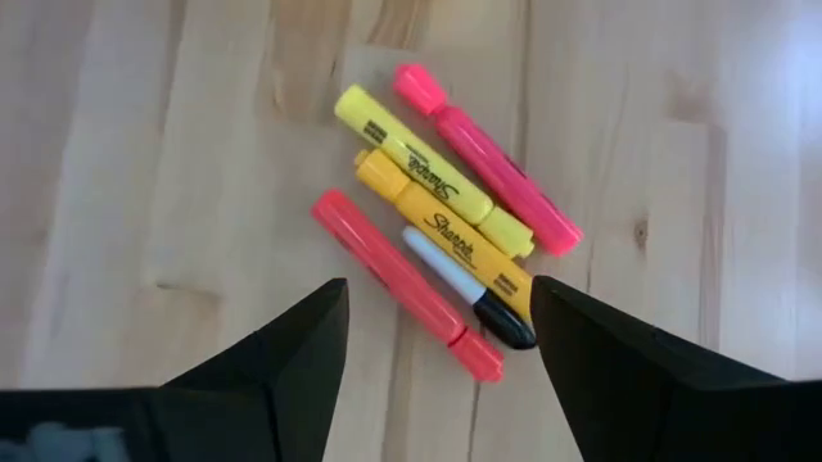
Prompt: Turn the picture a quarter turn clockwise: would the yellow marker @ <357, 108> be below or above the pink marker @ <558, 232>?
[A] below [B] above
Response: [B]

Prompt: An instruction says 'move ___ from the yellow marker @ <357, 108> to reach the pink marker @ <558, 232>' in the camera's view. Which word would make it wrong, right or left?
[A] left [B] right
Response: [A]

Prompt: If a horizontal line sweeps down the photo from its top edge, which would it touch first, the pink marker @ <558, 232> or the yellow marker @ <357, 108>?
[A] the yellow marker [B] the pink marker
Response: [A]

